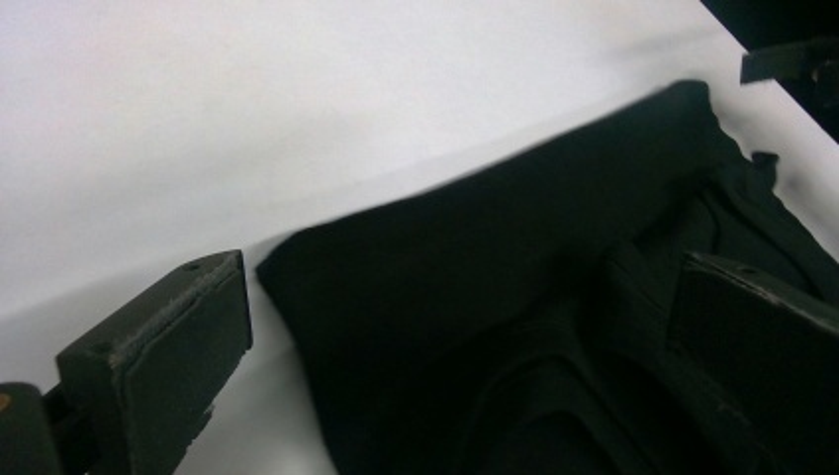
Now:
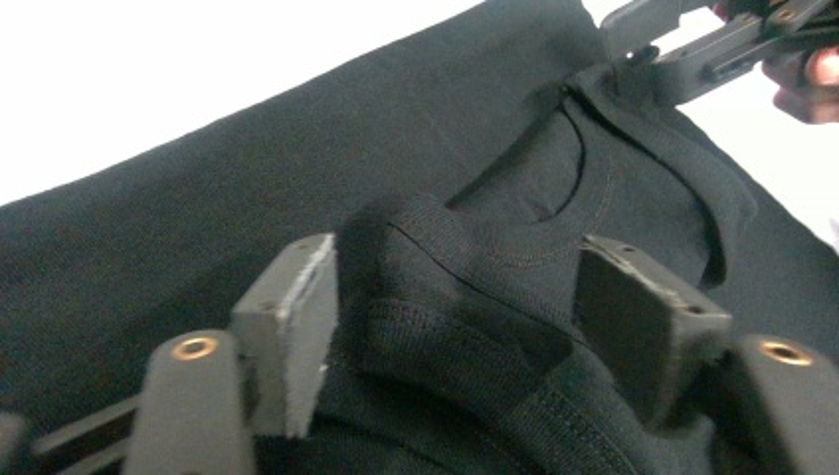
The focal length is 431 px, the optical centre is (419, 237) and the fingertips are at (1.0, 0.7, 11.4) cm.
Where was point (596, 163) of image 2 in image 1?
[725, 243]
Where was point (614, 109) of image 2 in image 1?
[743, 203]
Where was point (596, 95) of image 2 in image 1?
[730, 190]
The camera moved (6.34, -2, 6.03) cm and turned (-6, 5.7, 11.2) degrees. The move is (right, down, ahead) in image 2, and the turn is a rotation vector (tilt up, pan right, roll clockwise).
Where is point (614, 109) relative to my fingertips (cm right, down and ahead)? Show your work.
Same point in image 1: (743, 203)
Lens distortion: small
Corrected for the turn = (743, 203) rotated by (6, -5.7, -11.2) degrees = (670, 105)
Shift in x = 670 - 614 = 56 px
Pixels from centre = 670 - 419 = 251 px
Depth = (focal length · move right - pixels from centre · move ahead) / shift = (431 · 6.34 - 251 · 6.03) / 56 = (2732.54 - 1513.53) / 56 = 1219.01 / 56 = 21.8 cm
Right of the camera = (x - centre x) · depth / focal length = (614 - 419) · 21.8 / 431 = 9.9 cm
Down from the camera = (y - centre y) · depth / focal length = (109 - 237) · 21.8 / 431 = -6.5 cm
Offset = (right, down, depth) - fingertips = (9.9, -6.5, 21.8) - (1.0, 0.7, 11.4) = (8.9, -7.2, 10.4) cm
Between the fingers? no
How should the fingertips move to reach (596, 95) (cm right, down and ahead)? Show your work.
Same point in image 1: (730, 190)
Lens distortion: small
Corrected for the turn = (730, 190) rotated by (6, -5.7, -11.2) degrees = (657, 95)
Shift in x = 657 - 596 = 61 px
Pixels from centre = 657 - 419 = 238 px
Depth = (focal length · move right - pixels from centre · move ahead) / shift = (431 · 6.34 - 238 · 6.03) / 61 = (2732.54 - 1435.14) / 61 = 1297.4 / 61 = 21.3 cm
Right of the camera = (x - centre x) · depth / focal length = (596 - 419) · 21.3 / 431 = 8.7 cm
Down from the camera = (y - centre y) · depth / focal length = (95 - 237) · 21.3 / 431 = -7.0 cm
Offset = (right, down, depth) - fingertips = (8.7, -7.0, 21.3) - (1.0, 0.7, 11.4) = (7.7, -7.7, 9.9) cm
Between the fingers? no
